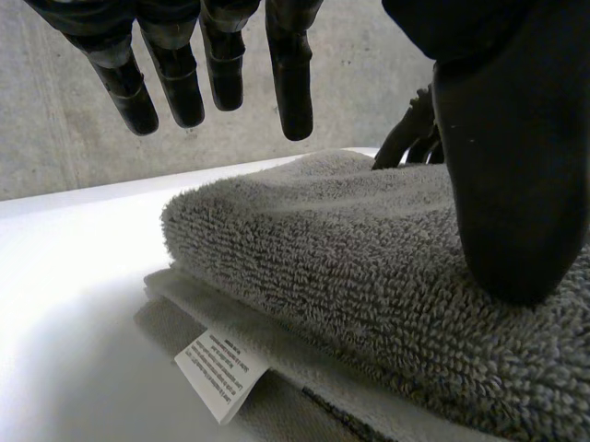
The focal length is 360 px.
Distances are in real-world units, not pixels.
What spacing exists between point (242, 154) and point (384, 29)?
53.4 cm

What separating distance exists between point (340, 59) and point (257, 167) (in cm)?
36.7

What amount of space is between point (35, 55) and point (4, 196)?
211 millimetres

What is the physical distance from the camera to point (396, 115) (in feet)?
3.437

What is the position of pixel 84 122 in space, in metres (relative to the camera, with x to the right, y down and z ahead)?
(-0.338, -0.162, 0.573)

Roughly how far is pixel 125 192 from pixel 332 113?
1.760 feet

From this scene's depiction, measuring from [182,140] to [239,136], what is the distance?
0.120 metres

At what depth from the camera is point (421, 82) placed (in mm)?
1084

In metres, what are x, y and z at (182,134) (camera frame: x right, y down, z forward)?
(-0.211, -0.167, 0.675)

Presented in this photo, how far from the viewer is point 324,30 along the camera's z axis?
0.827 m

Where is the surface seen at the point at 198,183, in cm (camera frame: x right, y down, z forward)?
(-16.4, -6.8, 60.9)

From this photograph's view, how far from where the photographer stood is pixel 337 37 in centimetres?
85.3

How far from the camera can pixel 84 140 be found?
57.8 centimetres

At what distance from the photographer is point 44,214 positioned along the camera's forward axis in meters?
0.468

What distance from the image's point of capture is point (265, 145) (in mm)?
792

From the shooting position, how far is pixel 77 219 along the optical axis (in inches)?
17.64

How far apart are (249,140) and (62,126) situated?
33.8cm

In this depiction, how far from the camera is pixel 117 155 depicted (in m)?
0.613

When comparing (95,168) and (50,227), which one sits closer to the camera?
(50,227)
